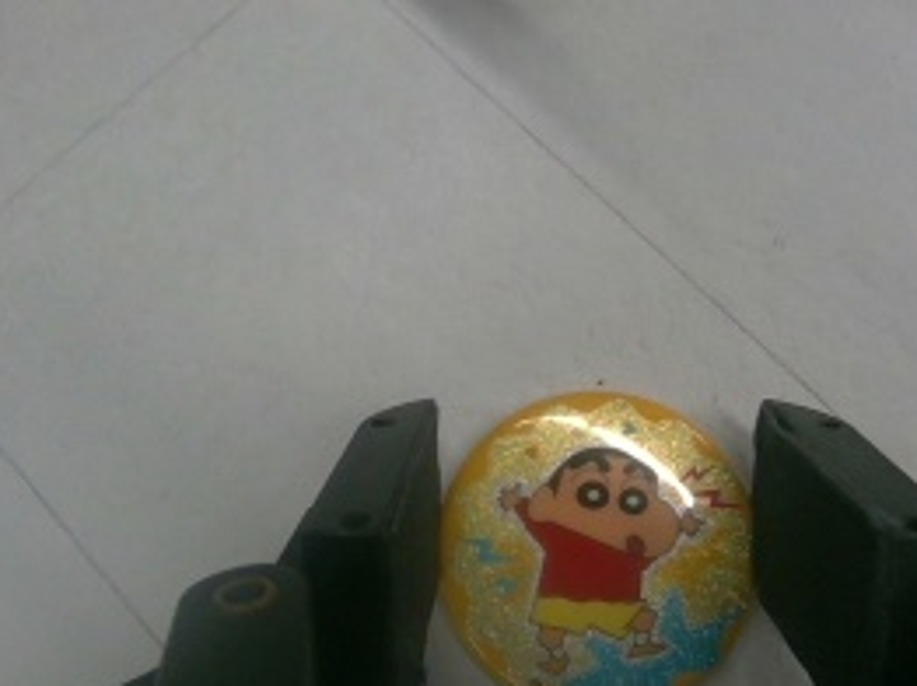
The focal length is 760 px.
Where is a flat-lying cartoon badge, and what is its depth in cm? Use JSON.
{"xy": [596, 579], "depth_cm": 8.5}
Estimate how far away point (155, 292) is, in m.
0.118
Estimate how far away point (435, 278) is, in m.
0.117
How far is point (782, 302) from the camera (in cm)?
11.6
